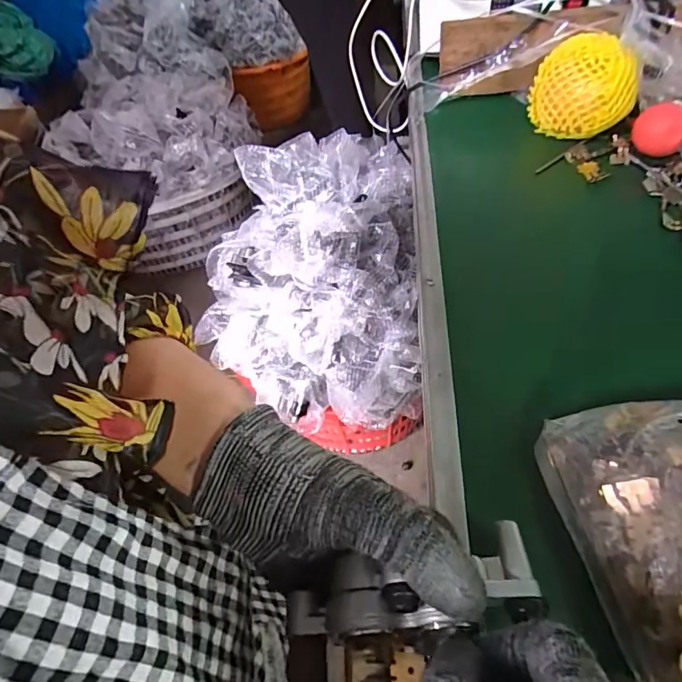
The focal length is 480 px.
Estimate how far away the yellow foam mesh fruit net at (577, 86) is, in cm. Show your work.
Endpoints: (529, 86), (639, 86)
Real size: about 11.5 cm
Size in pixels = 639 - 529 = 110 px
Depth = focal length * real size / size in pixels = 480 * 11.5 / 110 = 50.2 cm
